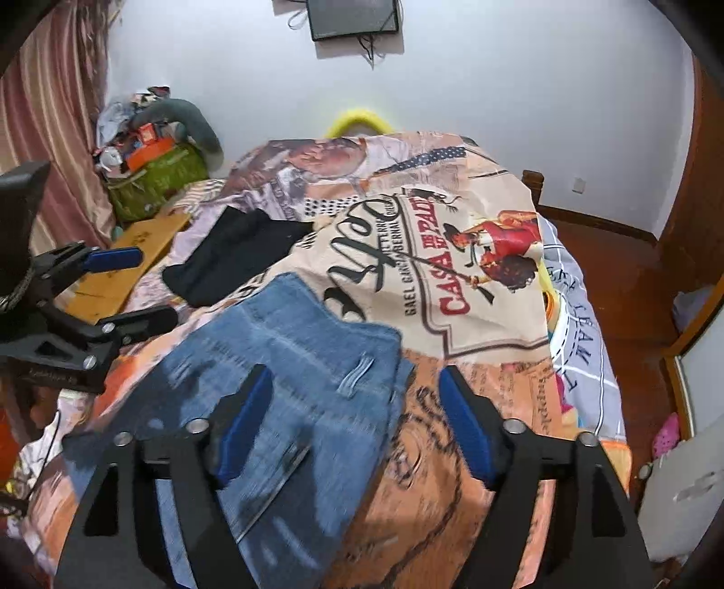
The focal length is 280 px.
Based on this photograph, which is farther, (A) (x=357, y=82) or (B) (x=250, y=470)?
(A) (x=357, y=82)

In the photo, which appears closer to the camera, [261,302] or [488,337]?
[261,302]

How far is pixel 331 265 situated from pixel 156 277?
40.6 cm

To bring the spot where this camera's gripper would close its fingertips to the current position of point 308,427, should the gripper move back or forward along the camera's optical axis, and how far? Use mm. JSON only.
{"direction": "forward", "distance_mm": 30}

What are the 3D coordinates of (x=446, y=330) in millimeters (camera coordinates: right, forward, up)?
(106, 306, -34)

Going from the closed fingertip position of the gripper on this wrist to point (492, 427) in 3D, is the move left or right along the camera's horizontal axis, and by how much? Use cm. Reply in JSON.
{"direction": "right", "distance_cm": 4.2}

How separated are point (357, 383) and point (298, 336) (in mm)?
67

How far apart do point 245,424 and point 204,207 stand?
0.704 metres

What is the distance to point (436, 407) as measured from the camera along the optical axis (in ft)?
0.818

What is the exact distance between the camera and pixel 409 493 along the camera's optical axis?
0.565ft

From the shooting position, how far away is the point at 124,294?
510 mm

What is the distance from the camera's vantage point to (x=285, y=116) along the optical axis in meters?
1.223

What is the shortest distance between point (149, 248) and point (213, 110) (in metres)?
1.145

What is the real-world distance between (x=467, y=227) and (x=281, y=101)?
4.329 ft

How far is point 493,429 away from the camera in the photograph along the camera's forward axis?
0.236 feet

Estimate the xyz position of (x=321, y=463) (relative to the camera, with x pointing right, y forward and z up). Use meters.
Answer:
(-0.019, 0.142, -0.094)

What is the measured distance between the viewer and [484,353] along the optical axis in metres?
0.285

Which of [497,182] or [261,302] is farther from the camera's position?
[497,182]

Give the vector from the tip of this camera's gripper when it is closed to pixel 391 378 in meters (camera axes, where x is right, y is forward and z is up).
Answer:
(0.029, 0.082, -0.024)

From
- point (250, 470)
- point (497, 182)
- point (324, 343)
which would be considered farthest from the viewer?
point (497, 182)

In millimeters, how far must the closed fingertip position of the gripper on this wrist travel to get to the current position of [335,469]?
64

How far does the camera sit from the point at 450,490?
0.183 meters

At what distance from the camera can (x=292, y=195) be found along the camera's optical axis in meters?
0.597

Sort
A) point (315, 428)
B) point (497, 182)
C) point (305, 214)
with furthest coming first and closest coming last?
point (305, 214)
point (497, 182)
point (315, 428)

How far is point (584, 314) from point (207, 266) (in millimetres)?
654

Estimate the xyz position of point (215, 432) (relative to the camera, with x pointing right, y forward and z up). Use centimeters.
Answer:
(-4.1, 6.8, -3.9)

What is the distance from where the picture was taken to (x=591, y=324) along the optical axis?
0.976 ft
